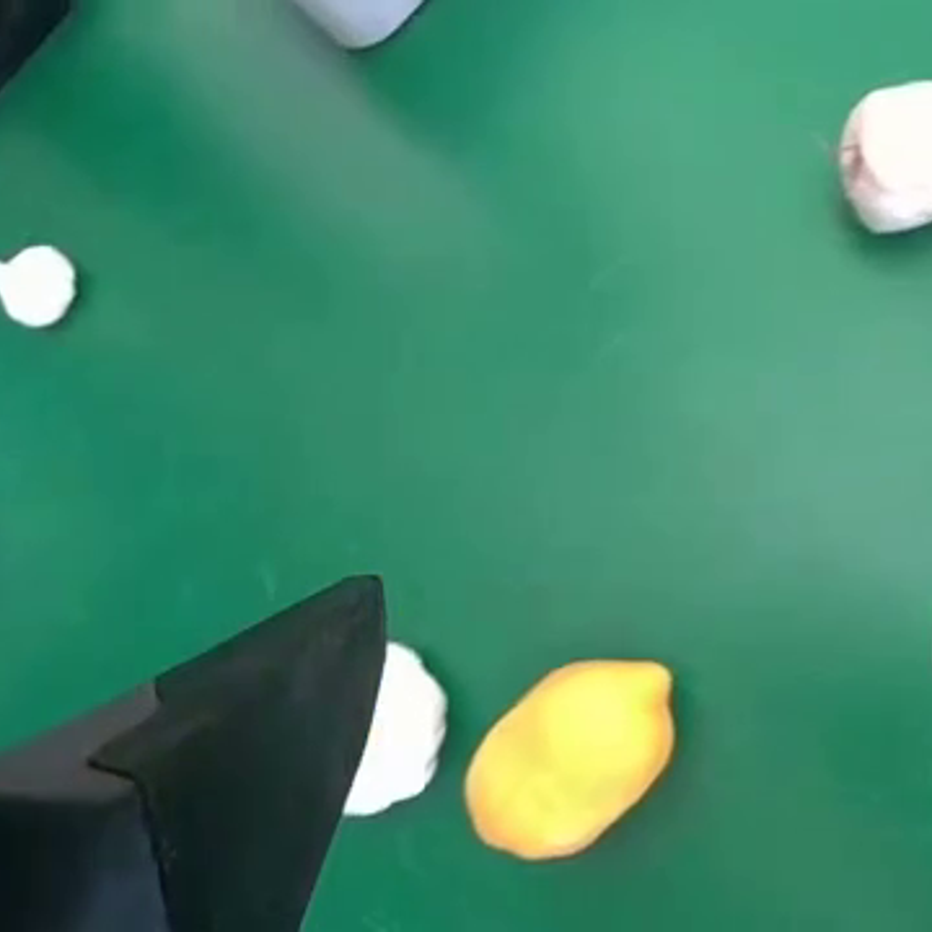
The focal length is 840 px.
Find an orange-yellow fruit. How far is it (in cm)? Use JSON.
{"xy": [570, 762], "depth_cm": 25.3}
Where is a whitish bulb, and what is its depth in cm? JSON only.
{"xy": [928, 154], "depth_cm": 26.0}
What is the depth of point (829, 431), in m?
0.291
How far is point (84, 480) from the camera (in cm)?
38.9
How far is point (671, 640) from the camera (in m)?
0.294
